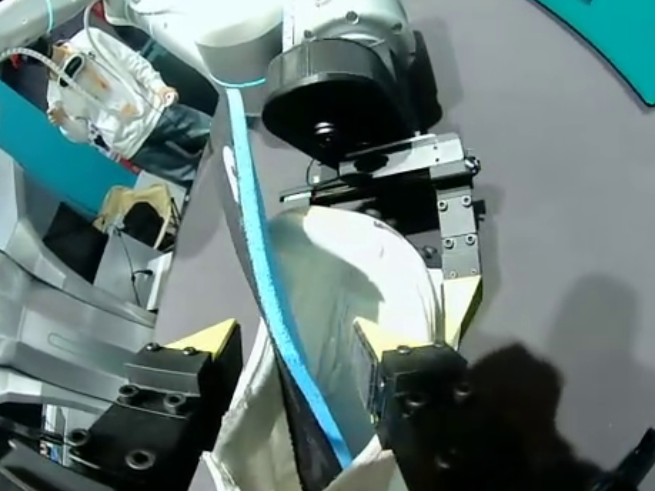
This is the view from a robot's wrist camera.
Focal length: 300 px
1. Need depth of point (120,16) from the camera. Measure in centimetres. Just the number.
32.1
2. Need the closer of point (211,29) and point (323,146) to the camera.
point (323,146)
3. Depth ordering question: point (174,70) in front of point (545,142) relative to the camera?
Nope.
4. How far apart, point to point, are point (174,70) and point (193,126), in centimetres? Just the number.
67.8
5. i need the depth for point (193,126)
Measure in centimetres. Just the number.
127.0
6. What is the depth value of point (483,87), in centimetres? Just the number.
22.6
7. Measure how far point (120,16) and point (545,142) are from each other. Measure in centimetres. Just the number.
63.6
